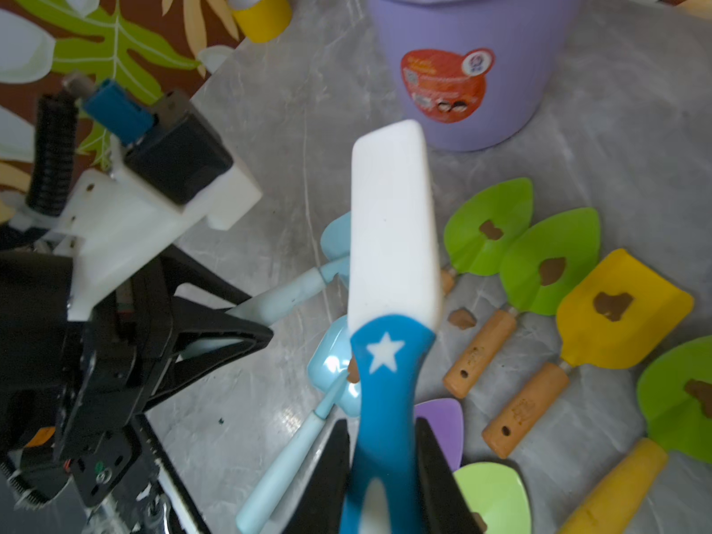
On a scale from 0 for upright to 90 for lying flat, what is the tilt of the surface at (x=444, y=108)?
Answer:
7 degrees.
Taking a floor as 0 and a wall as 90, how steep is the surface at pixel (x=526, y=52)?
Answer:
83 degrees.
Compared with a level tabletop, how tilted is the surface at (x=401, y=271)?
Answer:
12 degrees.
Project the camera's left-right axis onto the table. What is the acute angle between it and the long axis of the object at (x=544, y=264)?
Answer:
43 degrees.
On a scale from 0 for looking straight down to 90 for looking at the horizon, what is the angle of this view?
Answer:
26 degrees.
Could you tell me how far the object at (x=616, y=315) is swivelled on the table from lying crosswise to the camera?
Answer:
39 degrees.
